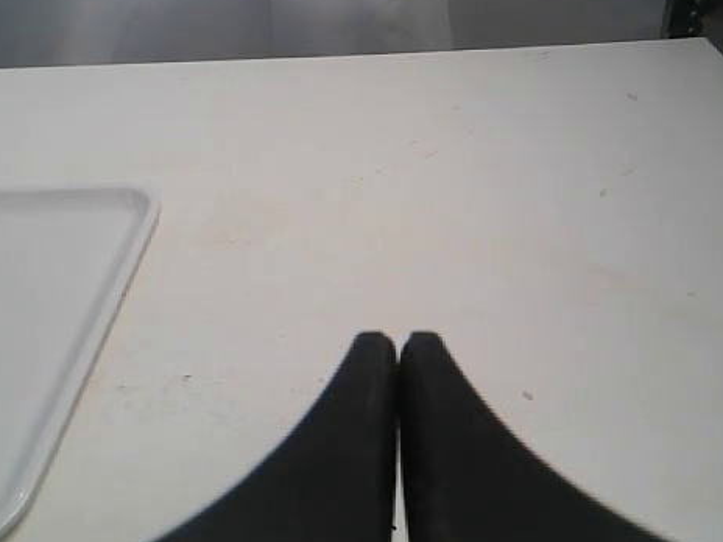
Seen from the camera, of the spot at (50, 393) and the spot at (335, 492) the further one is the spot at (50, 393).
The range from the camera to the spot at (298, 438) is 8.6 centimetres.
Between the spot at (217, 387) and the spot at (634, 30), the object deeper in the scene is the spot at (634, 30).
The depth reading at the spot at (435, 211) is 48.3 centimetres.
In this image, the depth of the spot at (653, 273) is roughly 42.4 centimetres.
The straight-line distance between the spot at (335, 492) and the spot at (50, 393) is 33.0 centimetres.
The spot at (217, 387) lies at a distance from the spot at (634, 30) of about 71.0 centimetres.
